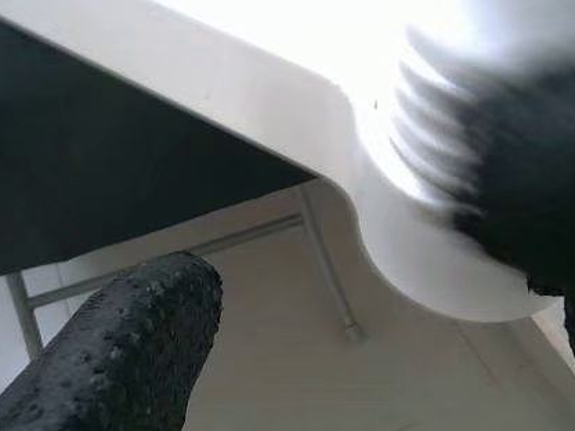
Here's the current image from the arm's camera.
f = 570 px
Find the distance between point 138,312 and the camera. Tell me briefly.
Roughly 74 millimetres from the viewpoint.

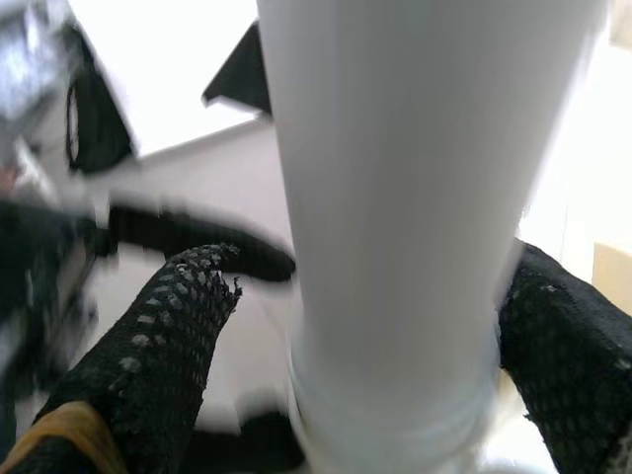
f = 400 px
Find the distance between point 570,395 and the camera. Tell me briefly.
Roughly 65 millimetres from the viewpoint.

